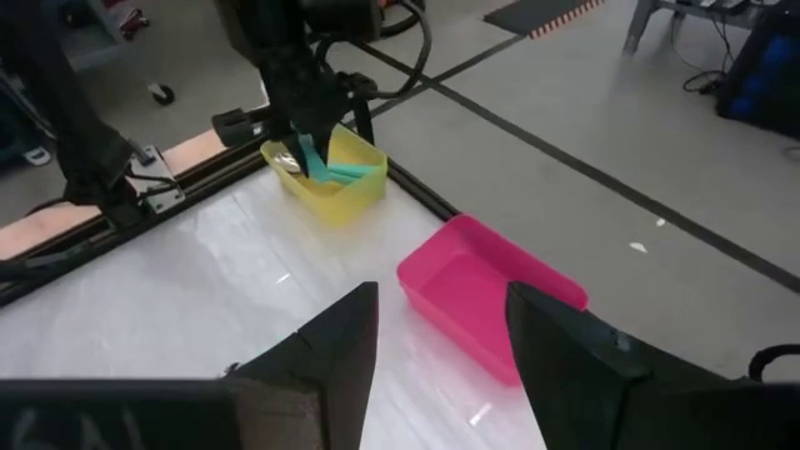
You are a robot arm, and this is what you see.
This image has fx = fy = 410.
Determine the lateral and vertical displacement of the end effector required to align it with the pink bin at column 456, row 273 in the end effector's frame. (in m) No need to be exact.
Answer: 0.06 meters right, 0.19 meters down.
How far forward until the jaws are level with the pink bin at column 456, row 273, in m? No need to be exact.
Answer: Approx. 0.39 meters.
